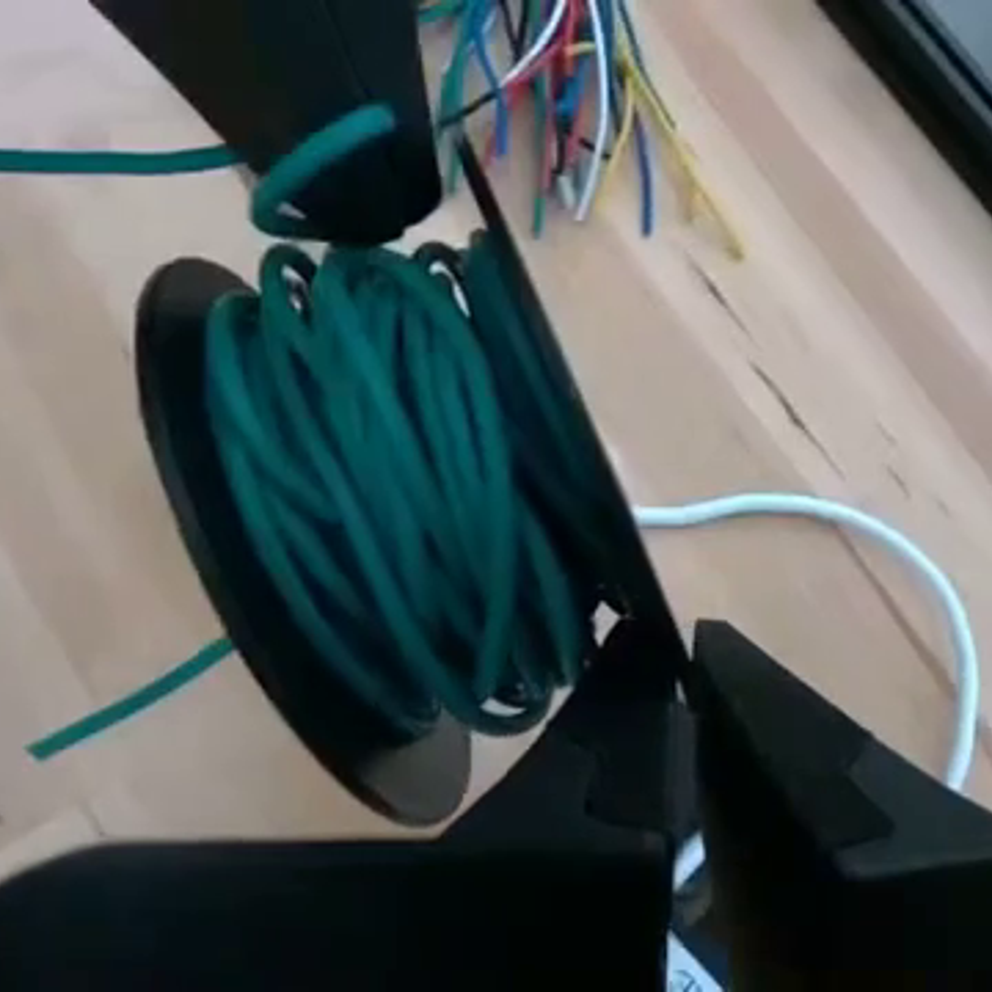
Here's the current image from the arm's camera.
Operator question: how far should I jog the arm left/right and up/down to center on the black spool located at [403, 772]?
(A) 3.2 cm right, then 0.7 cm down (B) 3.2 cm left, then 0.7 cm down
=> B
